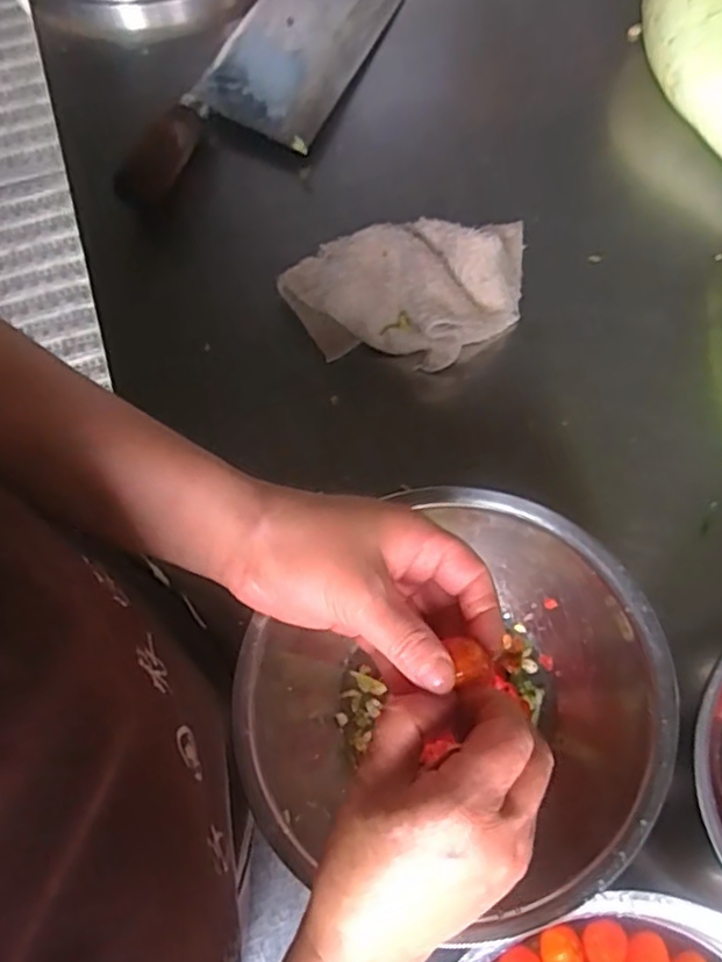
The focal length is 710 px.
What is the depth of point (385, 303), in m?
0.49
